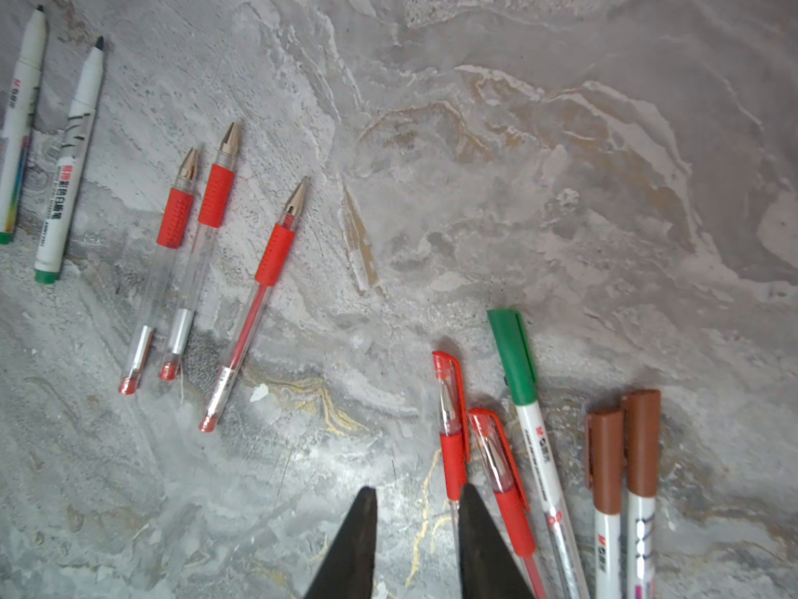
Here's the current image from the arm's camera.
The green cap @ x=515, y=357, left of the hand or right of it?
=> right
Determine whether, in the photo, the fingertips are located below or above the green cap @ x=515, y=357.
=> below
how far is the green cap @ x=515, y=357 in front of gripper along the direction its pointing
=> about 6.6 cm
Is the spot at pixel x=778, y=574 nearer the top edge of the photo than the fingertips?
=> no
